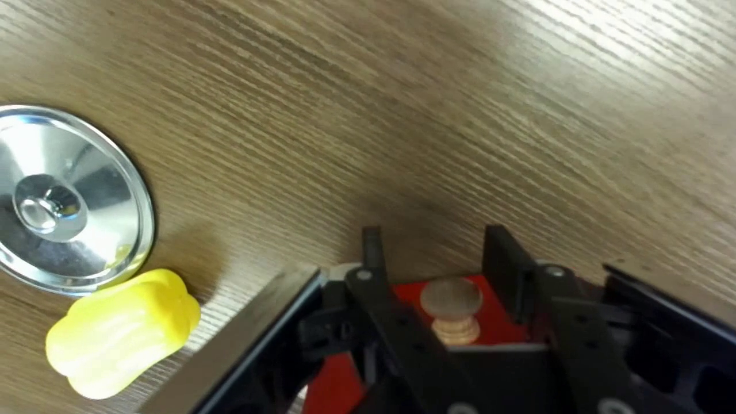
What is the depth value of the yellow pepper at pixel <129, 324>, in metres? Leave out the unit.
0.192

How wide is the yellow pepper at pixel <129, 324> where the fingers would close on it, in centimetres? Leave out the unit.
4.4

